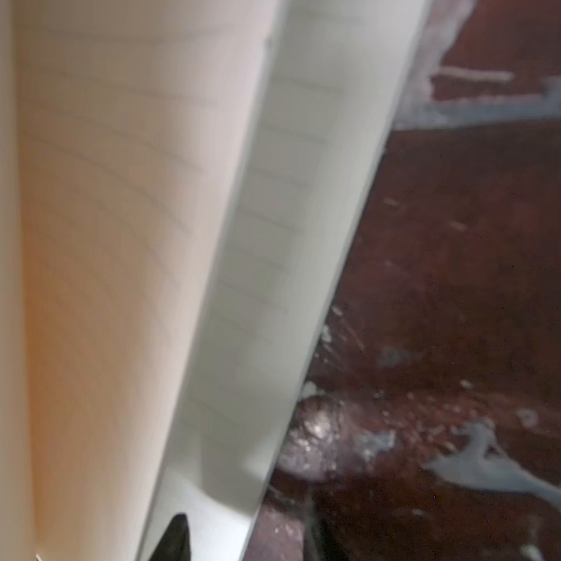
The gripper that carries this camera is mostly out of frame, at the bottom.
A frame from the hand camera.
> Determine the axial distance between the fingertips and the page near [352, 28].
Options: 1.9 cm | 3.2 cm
1.9 cm
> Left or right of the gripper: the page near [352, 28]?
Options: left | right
right
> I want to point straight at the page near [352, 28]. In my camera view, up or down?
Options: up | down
up
